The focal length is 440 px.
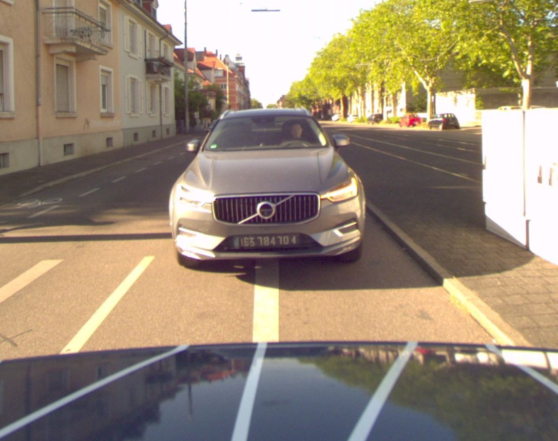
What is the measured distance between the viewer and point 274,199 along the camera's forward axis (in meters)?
3.93

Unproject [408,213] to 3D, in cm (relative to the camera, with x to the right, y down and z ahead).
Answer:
(197, -15, 705)

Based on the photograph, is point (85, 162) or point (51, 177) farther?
point (85, 162)

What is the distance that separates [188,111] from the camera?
123ft

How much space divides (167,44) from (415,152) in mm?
21443

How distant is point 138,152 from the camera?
797 inches

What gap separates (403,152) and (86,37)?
12.2 meters

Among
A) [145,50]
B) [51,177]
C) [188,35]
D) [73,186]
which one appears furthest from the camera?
[188,35]

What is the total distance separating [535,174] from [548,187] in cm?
20

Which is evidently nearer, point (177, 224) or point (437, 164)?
point (177, 224)

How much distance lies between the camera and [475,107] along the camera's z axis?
4165 centimetres

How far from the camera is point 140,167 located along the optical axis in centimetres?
1529

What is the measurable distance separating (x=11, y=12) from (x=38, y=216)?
7321mm

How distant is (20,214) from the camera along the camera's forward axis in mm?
8298

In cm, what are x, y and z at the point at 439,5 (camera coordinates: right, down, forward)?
(969, -1282, 2493)

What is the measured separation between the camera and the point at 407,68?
48.4 metres

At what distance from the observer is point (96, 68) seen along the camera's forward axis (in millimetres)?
17612

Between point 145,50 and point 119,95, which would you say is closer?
point 119,95

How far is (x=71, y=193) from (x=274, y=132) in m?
6.80

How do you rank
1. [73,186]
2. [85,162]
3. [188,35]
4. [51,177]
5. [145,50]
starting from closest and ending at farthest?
[73,186] < [51,177] < [85,162] < [145,50] < [188,35]

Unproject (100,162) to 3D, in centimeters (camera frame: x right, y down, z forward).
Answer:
(-648, -208, 1574)

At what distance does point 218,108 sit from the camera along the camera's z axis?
68.1 m

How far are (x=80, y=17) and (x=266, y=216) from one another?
1606cm
